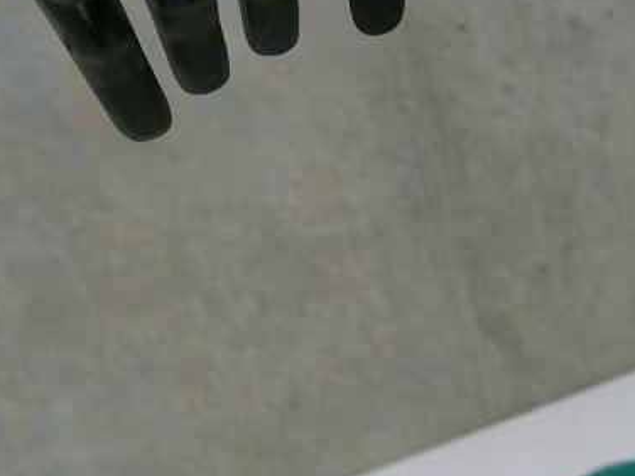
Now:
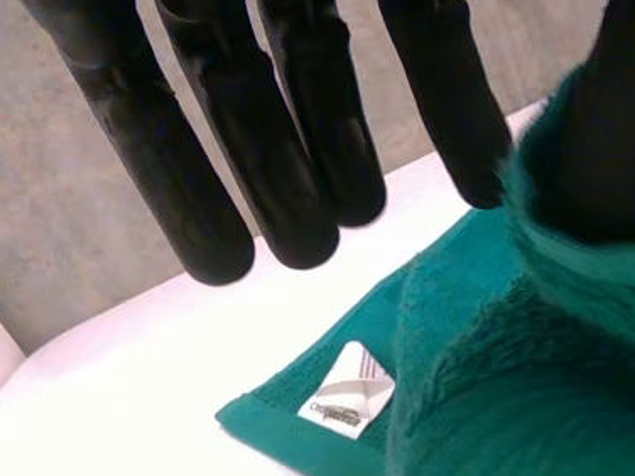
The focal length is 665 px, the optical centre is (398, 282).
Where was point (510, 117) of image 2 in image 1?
[483, 432]
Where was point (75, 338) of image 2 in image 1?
out of view
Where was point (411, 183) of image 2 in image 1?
out of view
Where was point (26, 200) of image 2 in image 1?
[13, 471]
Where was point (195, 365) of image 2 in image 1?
out of view
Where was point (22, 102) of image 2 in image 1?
[35, 381]
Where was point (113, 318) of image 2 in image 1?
out of view
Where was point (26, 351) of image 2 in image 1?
out of view
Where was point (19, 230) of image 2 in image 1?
out of view
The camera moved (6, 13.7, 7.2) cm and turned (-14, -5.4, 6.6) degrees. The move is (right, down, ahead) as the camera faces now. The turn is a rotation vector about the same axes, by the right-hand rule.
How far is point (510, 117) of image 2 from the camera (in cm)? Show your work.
In image 1: (483, 432)
Lens distortion: small
Corrected for the turn = (483, 432) rotated by (14, 5.4, -6.6) degrees = (553, 254)
Parallax in y = 254 - 117 = 137 px
Pixels from centre = 254 - 282 = -28 px
Depth = (focal length * move down - pixels from centre * move ahead) / parallax = (665 * 13.7 - (-28) * 7.2) / 137 = (9110.5 - (-201.6)) / 137 = 9312.1 / 137 = 68.0 cm
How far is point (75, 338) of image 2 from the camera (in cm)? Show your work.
In image 1: out of view, so can't triangulate
Depth: about 62.5 cm
